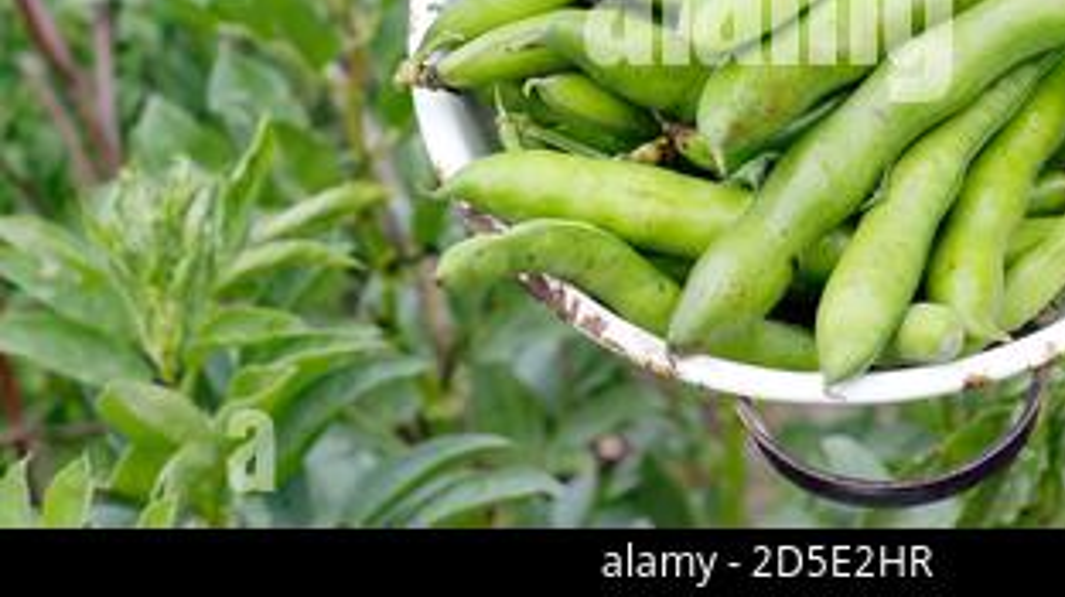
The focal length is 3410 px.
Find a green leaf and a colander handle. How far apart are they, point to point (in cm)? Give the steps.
Green leaf: at (414, 472), depth ≈ 108.7 cm
Colander handle: at (909, 486), depth ≈ 91.4 cm
Offset across the image ≈ 15.2 cm
Depth offset = 108.7 - 91.4 = 17.3 cm
Straight-line distance = sqrt(offset across the image^2 + depth offset^2) = sqrt(15.2^2 + 17.3^2) = 23.0 cm
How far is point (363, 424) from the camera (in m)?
1.159
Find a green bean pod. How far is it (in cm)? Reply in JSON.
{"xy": [896, 124], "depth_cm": 91.4}
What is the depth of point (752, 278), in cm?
89.5
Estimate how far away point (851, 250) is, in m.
0.908
